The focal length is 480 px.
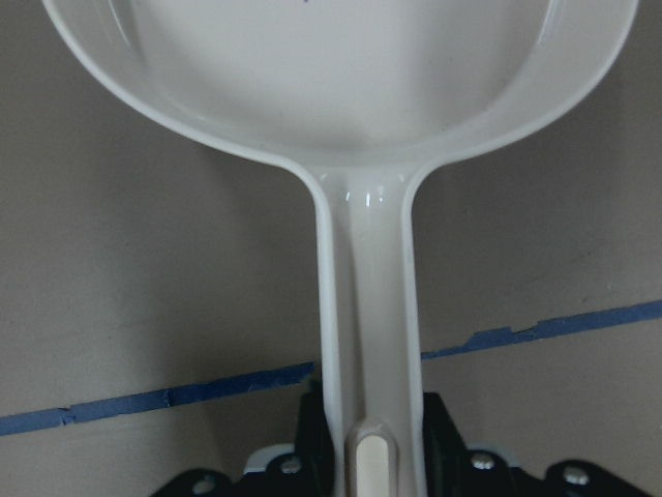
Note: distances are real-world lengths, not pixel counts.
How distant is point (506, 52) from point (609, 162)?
9.8 cm

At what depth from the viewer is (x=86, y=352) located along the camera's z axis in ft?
0.83

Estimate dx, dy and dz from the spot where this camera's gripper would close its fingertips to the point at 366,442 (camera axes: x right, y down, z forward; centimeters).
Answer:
(-0.1, 0.7, 0.1)

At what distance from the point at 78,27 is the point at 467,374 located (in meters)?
0.24

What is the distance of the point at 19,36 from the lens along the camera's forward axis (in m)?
0.24

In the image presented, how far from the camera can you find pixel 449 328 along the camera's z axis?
0.27 metres

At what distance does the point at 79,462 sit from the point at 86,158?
0.16 m

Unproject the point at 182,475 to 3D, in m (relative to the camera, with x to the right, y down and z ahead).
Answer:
(-0.034, 0.050, 0.107)

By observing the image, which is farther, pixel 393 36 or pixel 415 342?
pixel 393 36

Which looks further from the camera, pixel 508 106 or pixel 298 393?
pixel 298 393

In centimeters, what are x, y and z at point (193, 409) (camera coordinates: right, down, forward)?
(-7.5, 8.6, 25.9)

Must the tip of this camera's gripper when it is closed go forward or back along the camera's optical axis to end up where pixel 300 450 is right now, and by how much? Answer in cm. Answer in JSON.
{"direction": "back", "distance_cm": 3.9}

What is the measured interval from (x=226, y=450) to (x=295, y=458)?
0.17 meters

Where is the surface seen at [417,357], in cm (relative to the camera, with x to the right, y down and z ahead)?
(2.7, 3.5, 15.4)

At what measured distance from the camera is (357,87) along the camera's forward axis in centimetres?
23.2

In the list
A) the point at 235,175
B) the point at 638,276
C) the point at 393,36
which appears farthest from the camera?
the point at 638,276

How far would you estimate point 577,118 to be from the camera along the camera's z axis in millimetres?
267

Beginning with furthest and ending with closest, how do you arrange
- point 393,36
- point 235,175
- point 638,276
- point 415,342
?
point 638,276, point 235,175, point 393,36, point 415,342

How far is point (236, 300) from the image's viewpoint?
0.26 m

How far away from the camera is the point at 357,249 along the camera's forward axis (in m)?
0.17

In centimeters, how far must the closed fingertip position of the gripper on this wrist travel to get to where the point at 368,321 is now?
3.3

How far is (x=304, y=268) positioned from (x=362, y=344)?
9.8cm

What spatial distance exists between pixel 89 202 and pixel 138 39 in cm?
8.7

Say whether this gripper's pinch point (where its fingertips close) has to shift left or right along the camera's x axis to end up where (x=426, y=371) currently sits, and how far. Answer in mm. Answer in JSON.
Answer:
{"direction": "right", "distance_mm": 40}

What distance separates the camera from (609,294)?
0.27 meters

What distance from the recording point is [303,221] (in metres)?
0.26

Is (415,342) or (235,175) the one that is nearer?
(415,342)
